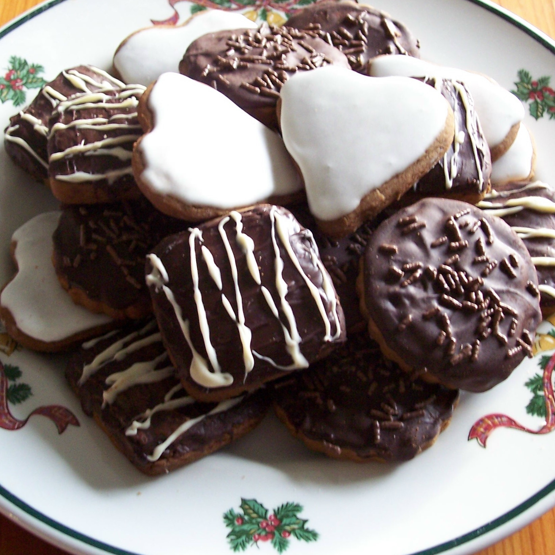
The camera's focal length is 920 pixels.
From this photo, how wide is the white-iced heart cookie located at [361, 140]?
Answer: 2.1 inches
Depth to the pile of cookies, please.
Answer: 11.7 inches
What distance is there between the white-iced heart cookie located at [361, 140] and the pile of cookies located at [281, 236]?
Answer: 1.7 inches
